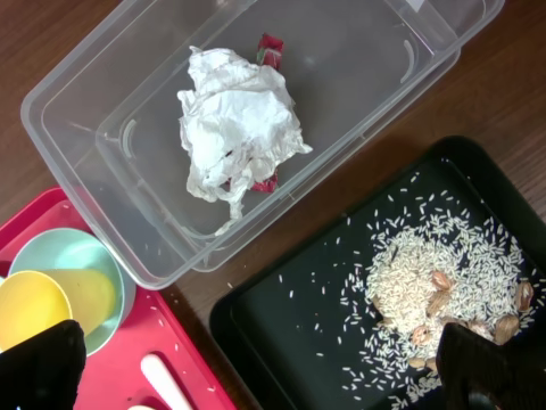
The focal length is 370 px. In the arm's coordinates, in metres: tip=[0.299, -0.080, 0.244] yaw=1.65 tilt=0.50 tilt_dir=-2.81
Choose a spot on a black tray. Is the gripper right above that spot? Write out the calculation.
Black tray: at (270, 342)
Going straight down, the gripper lands at: (298, 255)
Gap right in the picture ~ -0.027 m
Gap up in the picture ~ -0.082 m
Picture right, in the arm's axes = (cos(yaw), sin(yaw)) = (cos(1.65), sin(1.65)) = (-0.079, 0.997)
Picture up, in the arm's axes = (-sin(yaw), cos(yaw)) = (-0.997, -0.079)
Move = gap right * picture right + gap up * picture up = -0.027 * (-0.079, 0.997) + (-0.082) * (-0.997, -0.079) = (0.084, -0.020) m
Goal = tip + move = (0.299, -0.080) + (0.084, -0.020) = (0.383, -0.100) m
Distance to move = sqrt(0.084**2 + (-0.020)**2) = 0.086 m
Lined up (within 0.02 m)? 0.086 >= 0.02, so no
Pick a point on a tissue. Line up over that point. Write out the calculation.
Tissue: at (239, 123)
Going straight down, the gripper lands at: (298, 255)
Gap right in the picture ~ -0.048 m
Gap up in the picture ~ 0.114 m
Picture right, in the arm's axes = (cos(yaw), sin(yaw)) = (cos(1.65), sin(1.65)) = (-0.079, 0.997)
Picture up, in the arm's axes = (-sin(yaw), cos(yaw)) = (-0.997, -0.079)
Move = gap right * picture right + gap up * picture up = -0.048 * (-0.079, 0.997) + 0.114 * (-0.997, -0.079) = (-0.110, -0.057) m
Goal = tip + move = (0.299, -0.080) + (-0.110, -0.057) = (0.189, -0.137) m
Distance to move = sqrt((-0.110)**2 + (-0.057)**2) = 0.124 m
Lined up to begin with (within 0.02 m)? 0.124 >= 0.02, so no
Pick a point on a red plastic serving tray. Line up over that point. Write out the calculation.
Red plastic serving tray: at (116, 387)
Going straight down, the gripper lands at: (298, 255)
Gap right in the picture ~ -0.182 m
Gap up in the picture ~ -0.137 m
Picture right, in the arm's axes = (cos(yaw), sin(yaw)) = (cos(1.65), sin(1.65)) = (-0.079, 0.997)
Picture up, in the arm's axes = (-sin(yaw), cos(yaw)) = (-0.997, -0.079)
Move = gap right * picture right + gap up * picture up = -0.182 * (-0.079, 0.997) + (-0.137) * (-0.997, -0.079) = (0.151, -0.171) m
Goal = tip + move = (0.299, -0.080) + (0.151, -0.171) = (0.450, -0.251) m
Distance to move = sqrt(0.151**2 + (-0.171)**2) = 0.228 m
Lined up to begin with (within 0.02 m)? 0.228 >= 0.02, so no
